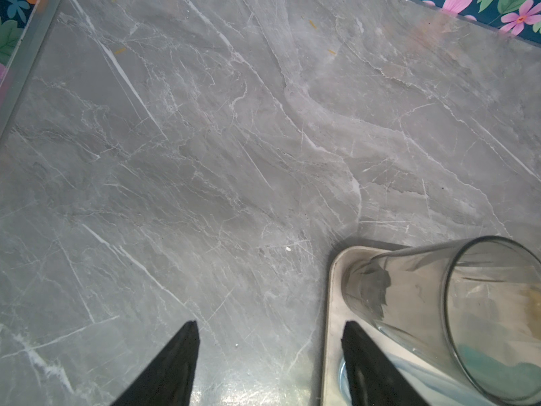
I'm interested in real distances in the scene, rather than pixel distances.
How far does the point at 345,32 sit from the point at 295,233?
287 millimetres

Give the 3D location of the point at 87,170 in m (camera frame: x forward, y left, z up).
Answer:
(0.237, 0.188, 0.031)

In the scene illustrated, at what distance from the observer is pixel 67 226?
0.22 meters

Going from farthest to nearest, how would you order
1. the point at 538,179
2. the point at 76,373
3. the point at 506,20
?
the point at 506,20 → the point at 538,179 → the point at 76,373

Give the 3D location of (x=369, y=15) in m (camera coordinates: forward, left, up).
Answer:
(0.347, -0.151, 0.268)

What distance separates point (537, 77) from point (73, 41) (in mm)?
690

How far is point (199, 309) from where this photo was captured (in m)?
0.23

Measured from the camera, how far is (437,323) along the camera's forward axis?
12.1cm

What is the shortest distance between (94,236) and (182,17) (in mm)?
267

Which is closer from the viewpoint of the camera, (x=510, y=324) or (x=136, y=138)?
(x=510, y=324)

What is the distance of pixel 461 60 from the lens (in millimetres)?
362

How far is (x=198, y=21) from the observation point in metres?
0.29

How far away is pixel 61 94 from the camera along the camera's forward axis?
0.25m

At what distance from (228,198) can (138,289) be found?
0.393 ft

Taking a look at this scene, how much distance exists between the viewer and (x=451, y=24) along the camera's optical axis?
375 millimetres

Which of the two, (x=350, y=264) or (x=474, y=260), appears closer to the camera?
(x=474, y=260)

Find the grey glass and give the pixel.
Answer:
(453, 316)

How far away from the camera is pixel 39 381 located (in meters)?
0.20
